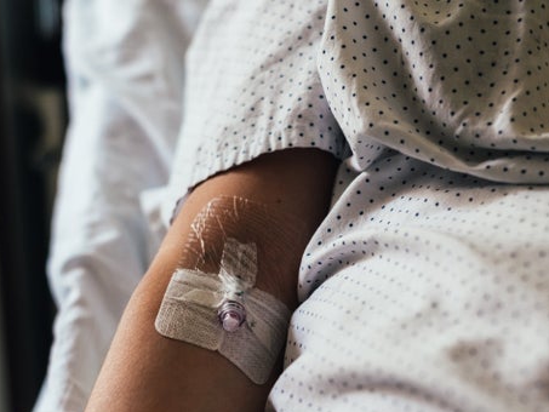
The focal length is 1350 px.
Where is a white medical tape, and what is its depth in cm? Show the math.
Position in the image: (207, 302)
Endpoints: (173, 273), (280, 353)
Size in the image = √((280 − 173)² + (353 − 273)²) = 134 px
True size ≈ 6.8 cm
Depth = focal length × true size / size in the image = 1350 × 6.8 / 134 = 68.5 cm
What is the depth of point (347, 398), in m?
0.640
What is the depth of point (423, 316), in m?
0.637
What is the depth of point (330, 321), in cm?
66.3
